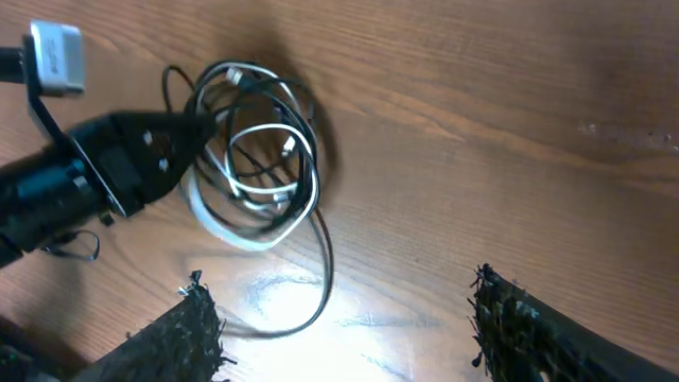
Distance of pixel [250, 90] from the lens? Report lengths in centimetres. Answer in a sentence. The depth is 38.7 cm.
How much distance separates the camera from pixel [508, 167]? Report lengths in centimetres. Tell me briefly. Somewhere near 33.8 cm.
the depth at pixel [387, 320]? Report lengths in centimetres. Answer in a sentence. The depth is 34.5 cm.
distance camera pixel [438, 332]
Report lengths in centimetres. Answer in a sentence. The camera is 33.4 cm from pixel [438, 332].
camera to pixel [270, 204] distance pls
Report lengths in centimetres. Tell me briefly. Close to 38.2 cm.
